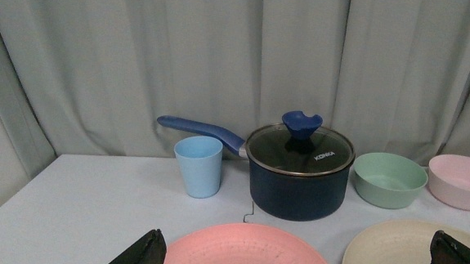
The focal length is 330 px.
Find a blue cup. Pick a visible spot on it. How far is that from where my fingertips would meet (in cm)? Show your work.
Where the fingertips would meet: at (289, 232), depth ≈ 10.2 cm
Blue cup: at (193, 147), depth ≈ 54.9 cm
Ahead = object depth - fingertip depth = 54.9 - 10.2 = 44.7 cm
Right of the fingertips ≈ -12.3 cm
Down from the fingertips ≈ -4.9 cm
Total distance = √(ahead² + right² + down²) = √(44.7² + (-12.3)² + (-4.9)²) = 46.6 cm
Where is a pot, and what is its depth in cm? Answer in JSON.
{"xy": [300, 181], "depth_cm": 45.5}
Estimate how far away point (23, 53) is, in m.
0.516
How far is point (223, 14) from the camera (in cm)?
47.9
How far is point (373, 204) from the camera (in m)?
0.538
